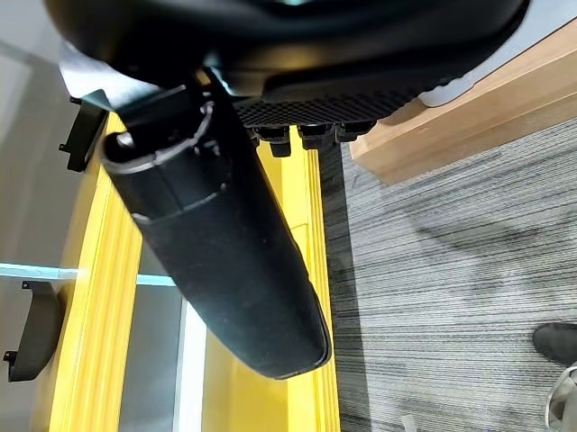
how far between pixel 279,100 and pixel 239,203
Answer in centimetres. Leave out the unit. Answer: 2.7
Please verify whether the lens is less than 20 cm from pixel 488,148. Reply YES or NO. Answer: NO
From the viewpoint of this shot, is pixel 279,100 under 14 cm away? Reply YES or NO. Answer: YES
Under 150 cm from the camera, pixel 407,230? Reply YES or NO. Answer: YES
